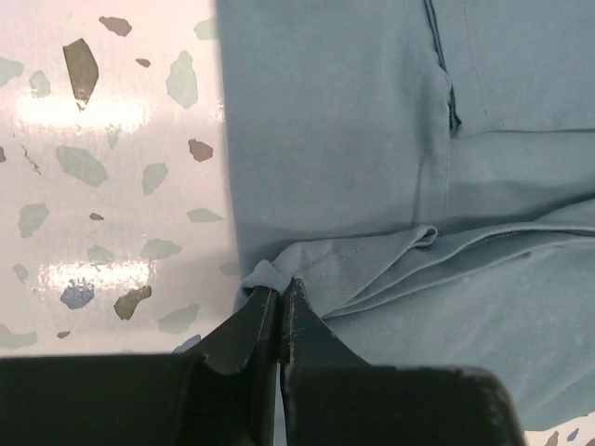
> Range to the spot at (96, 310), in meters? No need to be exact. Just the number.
0.16
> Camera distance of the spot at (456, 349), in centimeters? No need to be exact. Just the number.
20
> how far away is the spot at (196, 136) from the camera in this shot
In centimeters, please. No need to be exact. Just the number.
15
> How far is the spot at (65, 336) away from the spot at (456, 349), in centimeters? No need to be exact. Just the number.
20
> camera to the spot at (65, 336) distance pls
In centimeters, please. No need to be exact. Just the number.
16
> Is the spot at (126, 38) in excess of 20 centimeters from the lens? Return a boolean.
False
